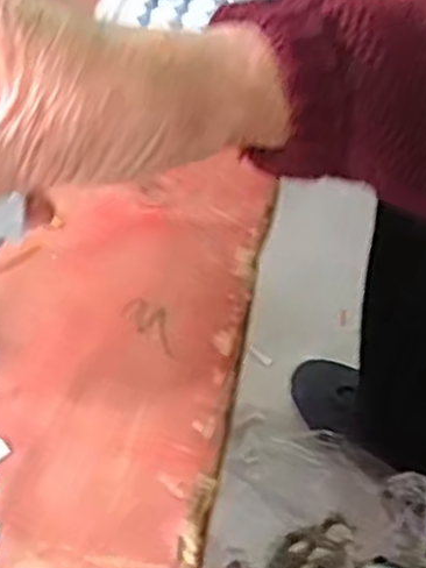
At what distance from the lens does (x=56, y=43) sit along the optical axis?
0.842ft

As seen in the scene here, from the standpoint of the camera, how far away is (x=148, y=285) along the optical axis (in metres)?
0.35

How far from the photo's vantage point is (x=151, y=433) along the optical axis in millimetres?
315

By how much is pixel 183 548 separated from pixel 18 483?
6.3cm

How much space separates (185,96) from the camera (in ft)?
0.85

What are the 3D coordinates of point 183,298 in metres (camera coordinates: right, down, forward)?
(-0.012, 0.006, 0.350)

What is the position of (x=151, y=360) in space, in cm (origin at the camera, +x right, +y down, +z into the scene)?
(-2.3, 2.9, 33.3)

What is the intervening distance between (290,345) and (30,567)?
0.65 m

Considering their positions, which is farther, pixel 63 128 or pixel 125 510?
pixel 125 510

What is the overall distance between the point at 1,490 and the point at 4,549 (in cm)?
2.1

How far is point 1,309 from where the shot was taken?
353mm

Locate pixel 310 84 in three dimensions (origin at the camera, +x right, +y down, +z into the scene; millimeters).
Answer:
(31, -64, 266)

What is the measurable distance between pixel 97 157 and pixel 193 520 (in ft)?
0.42

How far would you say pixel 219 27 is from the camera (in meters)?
0.28

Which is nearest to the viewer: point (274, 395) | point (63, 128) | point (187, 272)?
point (63, 128)

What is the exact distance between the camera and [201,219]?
1.229ft

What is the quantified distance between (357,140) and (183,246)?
0.11 metres

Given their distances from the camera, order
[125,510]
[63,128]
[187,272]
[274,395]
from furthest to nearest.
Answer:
[274,395] > [187,272] > [125,510] > [63,128]

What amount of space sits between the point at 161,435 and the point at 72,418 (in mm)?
34

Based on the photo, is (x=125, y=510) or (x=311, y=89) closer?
(x=311, y=89)

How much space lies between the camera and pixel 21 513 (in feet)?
1.00

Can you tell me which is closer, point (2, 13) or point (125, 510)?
point (2, 13)

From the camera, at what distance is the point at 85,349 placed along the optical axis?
1.111ft
